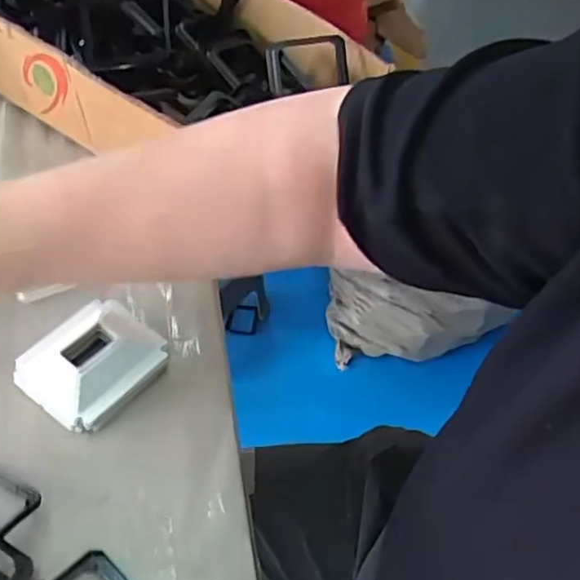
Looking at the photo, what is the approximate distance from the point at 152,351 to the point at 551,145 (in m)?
0.242

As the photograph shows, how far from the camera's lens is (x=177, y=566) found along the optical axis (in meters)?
0.297

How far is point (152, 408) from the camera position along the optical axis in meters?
0.368

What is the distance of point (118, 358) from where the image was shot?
1.172 feet

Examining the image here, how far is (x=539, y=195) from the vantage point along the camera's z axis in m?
0.241

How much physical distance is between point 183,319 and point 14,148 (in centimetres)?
25.6

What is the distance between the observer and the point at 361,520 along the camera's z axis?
46.3 cm

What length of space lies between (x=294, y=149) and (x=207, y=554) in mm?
214

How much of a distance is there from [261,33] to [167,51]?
109 mm

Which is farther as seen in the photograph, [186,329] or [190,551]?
[186,329]

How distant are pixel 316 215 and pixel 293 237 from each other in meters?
0.018

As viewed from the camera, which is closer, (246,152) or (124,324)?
(246,152)

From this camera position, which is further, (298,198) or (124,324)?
(124,324)

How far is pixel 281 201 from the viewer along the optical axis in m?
0.325

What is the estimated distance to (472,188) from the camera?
25.5 cm

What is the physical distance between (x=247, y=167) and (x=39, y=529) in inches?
8.69

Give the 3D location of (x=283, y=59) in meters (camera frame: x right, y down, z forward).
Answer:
(-0.008, -0.196, 0.567)

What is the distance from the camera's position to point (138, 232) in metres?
0.322

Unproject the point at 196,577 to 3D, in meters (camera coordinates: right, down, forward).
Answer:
(-0.050, 0.151, 0.296)

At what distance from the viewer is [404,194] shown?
0.894ft

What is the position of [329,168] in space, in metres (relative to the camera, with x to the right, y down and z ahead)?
(0.019, -0.058, 0.317)
